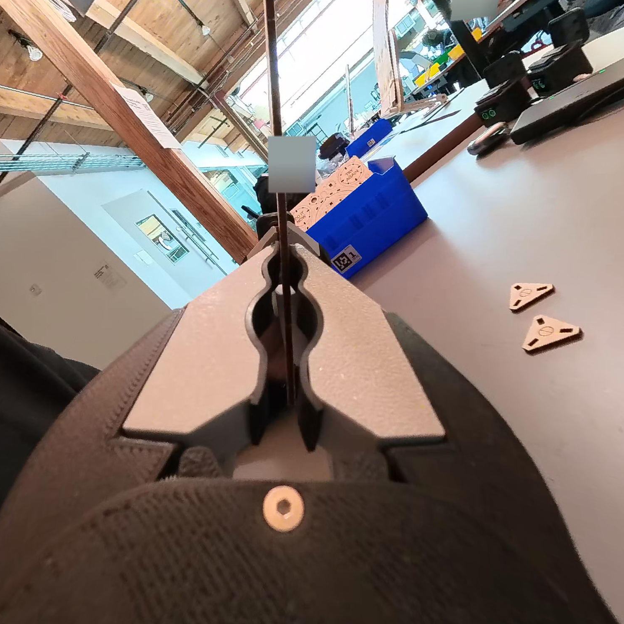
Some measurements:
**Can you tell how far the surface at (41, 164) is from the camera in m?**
3.36

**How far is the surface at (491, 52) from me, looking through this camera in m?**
3.02

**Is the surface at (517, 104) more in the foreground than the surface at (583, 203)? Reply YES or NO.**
NO.

